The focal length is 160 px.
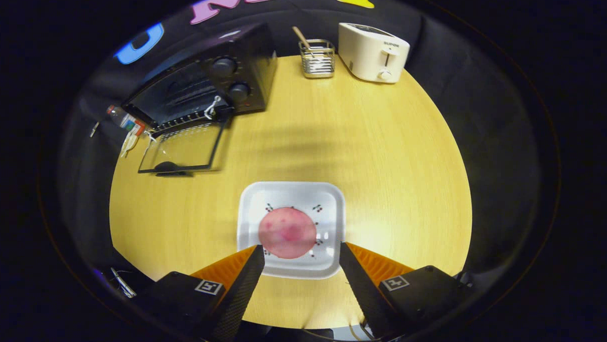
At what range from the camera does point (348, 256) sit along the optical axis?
115 mm

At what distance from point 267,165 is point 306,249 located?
0.161 meters

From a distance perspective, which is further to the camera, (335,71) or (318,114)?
(335,71)

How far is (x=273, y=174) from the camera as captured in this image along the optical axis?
0.259 m

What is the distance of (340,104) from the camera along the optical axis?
0.293 metres

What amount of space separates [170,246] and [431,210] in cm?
52.5

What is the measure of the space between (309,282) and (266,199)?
166 millimetres

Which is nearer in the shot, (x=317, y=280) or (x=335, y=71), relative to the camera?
(x=317, y=280)

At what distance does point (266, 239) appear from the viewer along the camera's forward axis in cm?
22.0

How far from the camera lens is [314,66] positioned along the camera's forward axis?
304 millimetres

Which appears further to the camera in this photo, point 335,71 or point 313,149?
point 335,71

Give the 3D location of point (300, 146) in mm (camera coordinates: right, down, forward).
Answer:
(-4, -46, 270)

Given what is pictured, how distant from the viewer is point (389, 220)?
8.49 inches

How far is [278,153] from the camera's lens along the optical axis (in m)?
0.270

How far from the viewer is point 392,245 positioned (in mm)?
201

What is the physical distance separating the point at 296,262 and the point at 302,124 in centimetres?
26.3

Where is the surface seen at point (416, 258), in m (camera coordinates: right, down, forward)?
(0.191, 0.163, 0.185)

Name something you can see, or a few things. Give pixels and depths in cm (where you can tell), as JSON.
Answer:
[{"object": "black toaster oven", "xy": [212, 85]}, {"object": "small bottle", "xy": [125, 118]}, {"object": "white square plate", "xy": [327, 193], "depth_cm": 23.8}, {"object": "white pop-up toaster", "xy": [373, 52]}, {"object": "wire holder", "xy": [317, 60]}]
